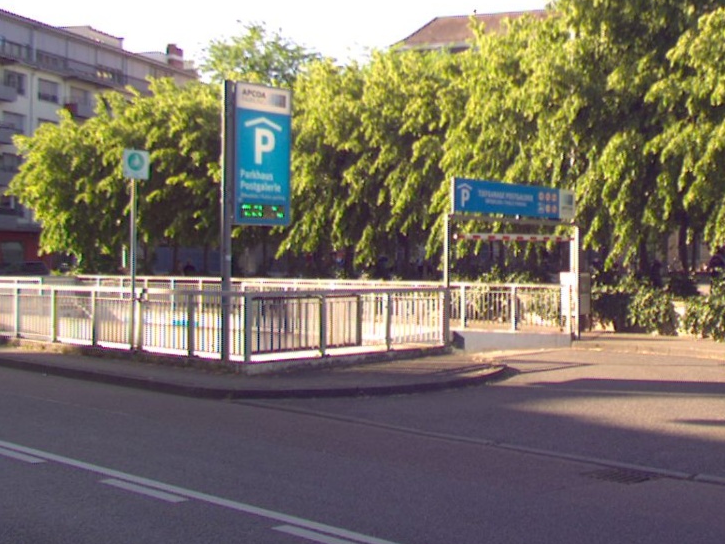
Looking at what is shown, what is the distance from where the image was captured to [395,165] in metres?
27.1

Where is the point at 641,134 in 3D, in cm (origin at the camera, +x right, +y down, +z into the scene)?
(551, -262, 1904)

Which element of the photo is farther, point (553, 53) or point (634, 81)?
point (553, 53)

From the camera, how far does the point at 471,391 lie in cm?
1258

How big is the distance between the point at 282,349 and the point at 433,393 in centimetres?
261

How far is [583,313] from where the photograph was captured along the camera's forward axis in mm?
20795

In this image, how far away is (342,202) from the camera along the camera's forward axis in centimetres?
2878

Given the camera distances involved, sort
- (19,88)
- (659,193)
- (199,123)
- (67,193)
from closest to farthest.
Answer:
(659,193) < (199,123) < (67,193) < (19,88)

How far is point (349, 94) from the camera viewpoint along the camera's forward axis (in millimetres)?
30083

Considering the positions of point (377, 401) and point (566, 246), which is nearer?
point (377, 401)

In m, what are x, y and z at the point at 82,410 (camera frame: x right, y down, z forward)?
(-3.02, 1.47, 11.43)

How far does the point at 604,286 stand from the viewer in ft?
73.8

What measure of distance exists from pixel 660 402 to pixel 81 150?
2960 cm

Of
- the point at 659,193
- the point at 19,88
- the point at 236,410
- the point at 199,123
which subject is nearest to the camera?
the point at 236,410

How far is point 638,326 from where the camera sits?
20.2 meters

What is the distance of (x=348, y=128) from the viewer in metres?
29.0

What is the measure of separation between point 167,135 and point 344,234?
822 centimetres

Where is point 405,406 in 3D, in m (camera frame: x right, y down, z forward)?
(0.52, 1.49, 11.48)

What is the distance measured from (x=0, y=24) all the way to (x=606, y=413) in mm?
68674

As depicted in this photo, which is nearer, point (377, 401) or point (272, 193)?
point (377, 401)

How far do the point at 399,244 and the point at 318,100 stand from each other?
5.02 meters

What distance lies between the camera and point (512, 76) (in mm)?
22662

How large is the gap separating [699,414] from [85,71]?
245 ft
